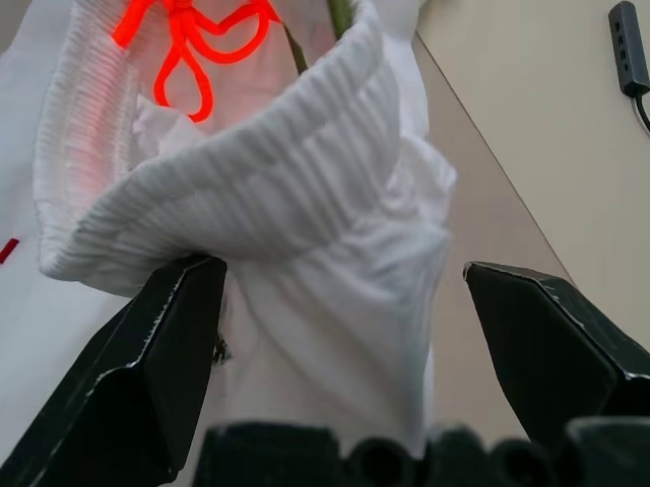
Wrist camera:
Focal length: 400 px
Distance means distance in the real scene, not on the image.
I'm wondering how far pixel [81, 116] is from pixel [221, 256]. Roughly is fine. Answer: about 6 cm
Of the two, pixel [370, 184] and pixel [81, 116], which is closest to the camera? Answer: pixel [370, 184]
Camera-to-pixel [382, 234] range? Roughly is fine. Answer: about 8 cm
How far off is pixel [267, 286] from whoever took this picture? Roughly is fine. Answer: about 8 cm
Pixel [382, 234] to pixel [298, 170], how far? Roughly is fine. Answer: about 2 cm
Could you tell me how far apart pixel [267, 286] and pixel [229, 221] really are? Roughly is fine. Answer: about 2 cm
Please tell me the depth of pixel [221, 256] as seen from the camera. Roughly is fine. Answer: about 8 cm
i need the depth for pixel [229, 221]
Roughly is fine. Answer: about 7 cm
